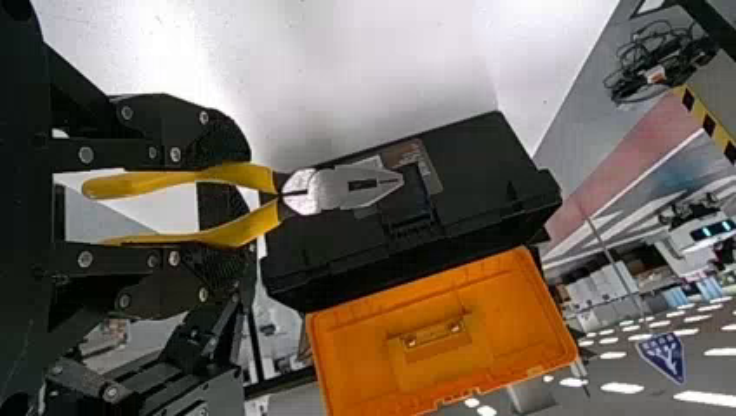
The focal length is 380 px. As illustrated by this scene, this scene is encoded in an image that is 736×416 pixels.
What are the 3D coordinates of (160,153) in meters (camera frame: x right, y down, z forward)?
(-0.076, -0.020, 0.138)

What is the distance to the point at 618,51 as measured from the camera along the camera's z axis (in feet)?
5.700

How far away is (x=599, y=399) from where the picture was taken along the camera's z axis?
6.511 m

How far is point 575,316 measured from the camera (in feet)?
26.664

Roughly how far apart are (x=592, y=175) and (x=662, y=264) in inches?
250.39

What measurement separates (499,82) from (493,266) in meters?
0.303

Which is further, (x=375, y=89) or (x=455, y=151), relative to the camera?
(x=455, y=151)

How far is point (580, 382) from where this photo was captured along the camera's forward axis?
291.48 inches

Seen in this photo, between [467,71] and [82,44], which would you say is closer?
[82,44]

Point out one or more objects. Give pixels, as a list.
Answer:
- pliers (327, 191)

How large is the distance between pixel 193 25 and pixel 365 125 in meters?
0.210

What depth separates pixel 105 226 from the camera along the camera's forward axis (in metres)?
1.856

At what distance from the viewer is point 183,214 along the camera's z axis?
0.494 m

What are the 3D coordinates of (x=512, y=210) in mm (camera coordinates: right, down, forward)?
(162, 5, 421)

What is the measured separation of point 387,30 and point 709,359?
859.5 cm

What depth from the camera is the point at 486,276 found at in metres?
0.609

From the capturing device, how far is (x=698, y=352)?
6527mm

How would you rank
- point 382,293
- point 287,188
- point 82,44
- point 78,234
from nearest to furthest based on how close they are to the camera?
point 287,188 → point 82,44 → point 382,293 → point 78,234
